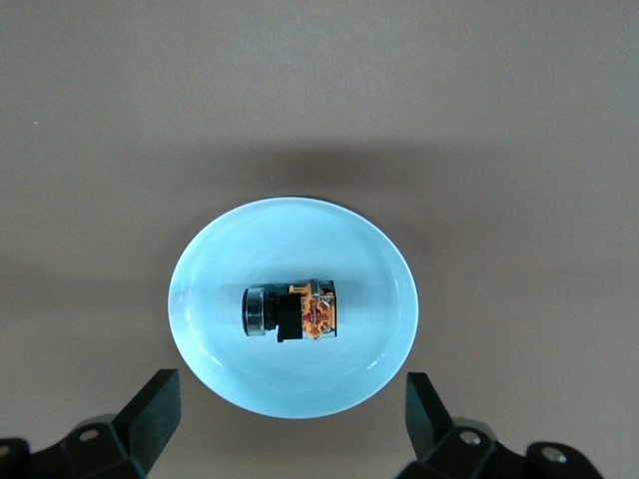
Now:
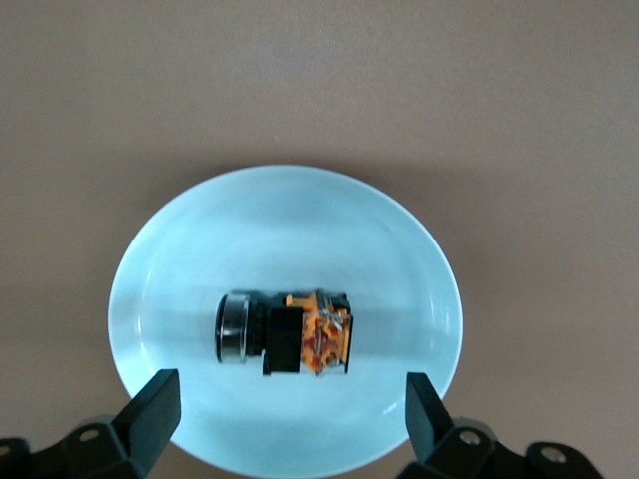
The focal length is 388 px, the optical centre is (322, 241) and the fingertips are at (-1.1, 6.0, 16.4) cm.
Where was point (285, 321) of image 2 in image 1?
[289, 303]
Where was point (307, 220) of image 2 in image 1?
[299, 230]
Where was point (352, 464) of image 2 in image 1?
[347, 405]
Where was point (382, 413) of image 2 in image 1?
[367, 368]
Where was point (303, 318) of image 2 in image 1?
[301, 300]
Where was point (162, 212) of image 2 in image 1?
[199, 235]
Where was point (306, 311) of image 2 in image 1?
[303, 295]
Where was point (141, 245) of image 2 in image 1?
[186, 260]
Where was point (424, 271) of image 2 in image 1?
[387, 259]
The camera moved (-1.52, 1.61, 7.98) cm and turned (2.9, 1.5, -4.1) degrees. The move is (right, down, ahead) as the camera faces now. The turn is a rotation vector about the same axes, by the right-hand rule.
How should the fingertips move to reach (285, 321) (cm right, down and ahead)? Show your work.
In image 1: (289, 303)
Lens distortion: small, but the shift is too small to rely on once the turn is undone
Estimated depth: about 18.6 cm
Right of the camera = (x - centre x) * depth / focal length = (285 - 322) * 18.6 / 388 = -1.8 cm
Down from the camera = (y - centre y) * depth / focal length = (321 - 241) * 18.6 / 388 = 3.8 cm
From the fingertips = (right, down, depth) - fingertips = (-1.8, 3.8, 18.6) - (-1.1, 6.0, 16.4) = (-0.7, -2.2, 2.2) cm
If I closed now, would that point be between the fingertips? no
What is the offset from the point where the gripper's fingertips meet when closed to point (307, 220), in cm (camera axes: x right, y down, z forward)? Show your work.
In image 1: (299, 230)
Lens distortion: small
With the camera's turn undone = (299, 230) rotated by (-2.9, -1.5, 4.1) degrees = (289, 248)
Parallax in y = 248 - 220 = 28 px
Pixels from centre = 248 - 241 = 7 px
Depth = (focal length * move down - pixels from centre * move ahead) / parallax = (388 * 1.61 - 7 * 7.98) / 28 = (624.68 - 55.86) / 28 = 568.82 / 28 = 20.3 cm
Right of the camera = (x - centre x) * depth / focal length = (307 - 322) * 20.3 / 388 = -0.8 cm
Down from the camera = (y - centre y) * depth / focal length = (220 - 241) * 20.3 / 388 = -1.1 cm
From the fingertips = (right, down, depth) - fingertips = (-0.8, -1.1, 20.3) - (-1.1, 6.0, 16.4) = (0.3, -7.1, 3.9) cm
If I closed now, would that point be between the fingertips? no
